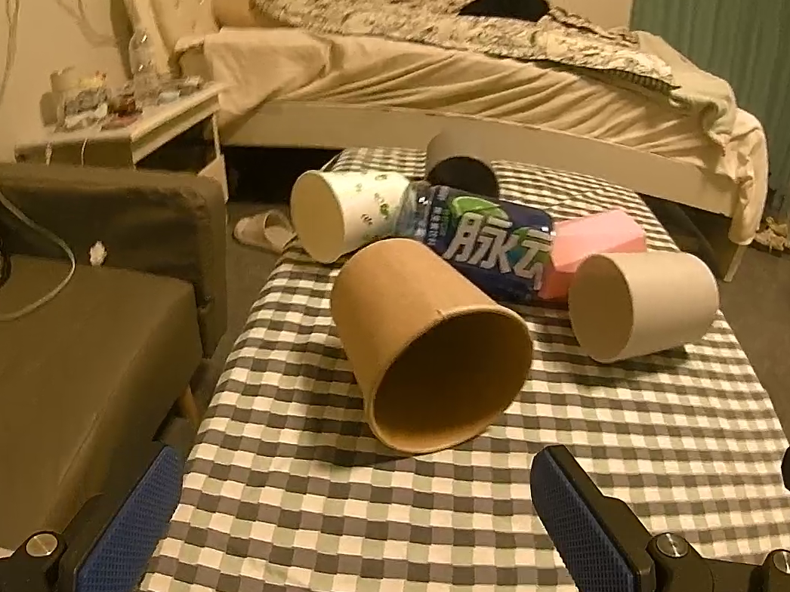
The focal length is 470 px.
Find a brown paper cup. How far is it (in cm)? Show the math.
Pixel: (437, 353)
Opposite edges: (332, 291), (498, 414)
Size in pixels = sqrt((498 - 332)^2 + (414 - 291)^2) = 207 px
True size ≈ 11.1 cm
Depth = focal length * true size / size in pixels = 470 * 11.1 / 207 = 25.2 cm
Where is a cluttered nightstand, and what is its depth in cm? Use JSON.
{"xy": [160, 129], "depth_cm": 94.4}
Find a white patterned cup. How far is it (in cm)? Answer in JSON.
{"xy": [340, 211], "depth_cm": 32.1}
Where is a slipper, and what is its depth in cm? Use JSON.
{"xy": [269, 231], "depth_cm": 133.6}
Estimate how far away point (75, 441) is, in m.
0.465
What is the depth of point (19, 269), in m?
0.712
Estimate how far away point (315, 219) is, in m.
0.348
